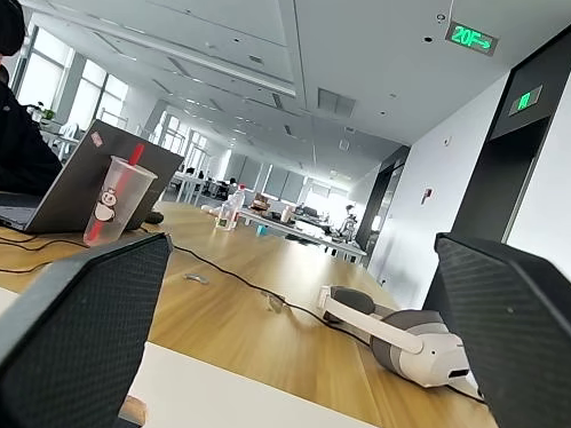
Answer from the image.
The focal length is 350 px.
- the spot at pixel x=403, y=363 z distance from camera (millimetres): 509
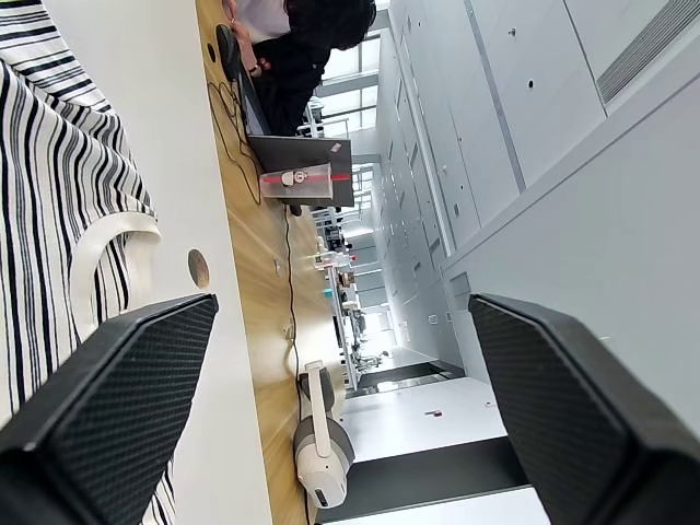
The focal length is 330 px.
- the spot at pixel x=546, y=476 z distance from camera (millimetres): 67
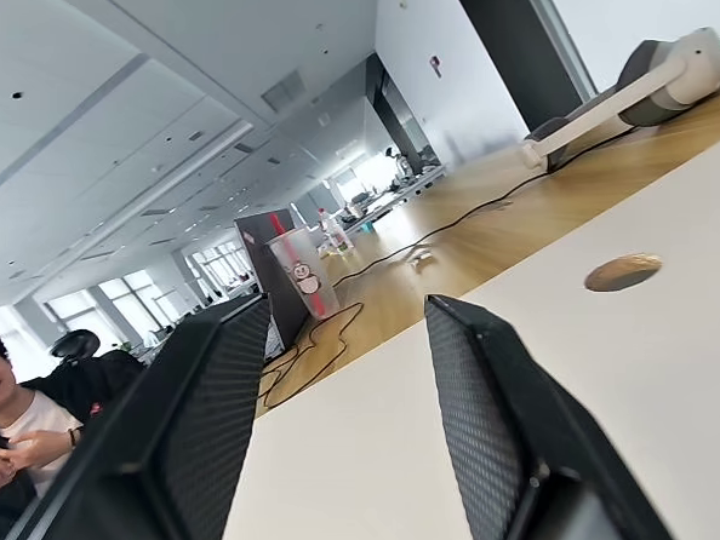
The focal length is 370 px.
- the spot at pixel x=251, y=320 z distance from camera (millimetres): 86
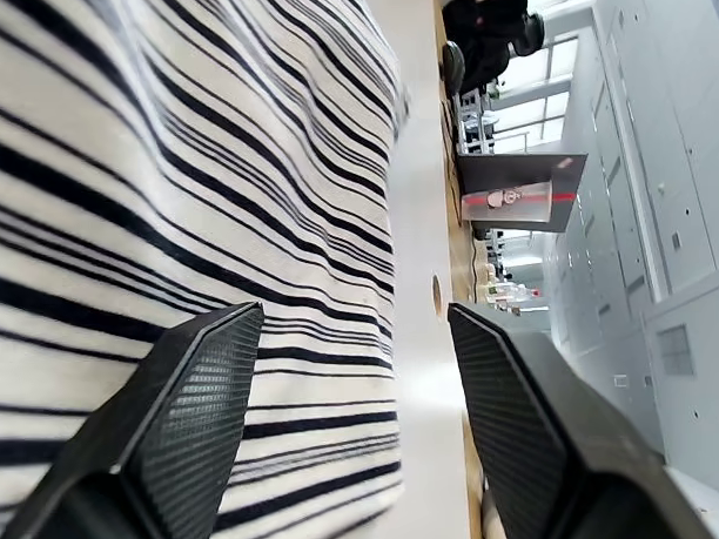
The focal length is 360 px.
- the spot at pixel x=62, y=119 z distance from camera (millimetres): 74
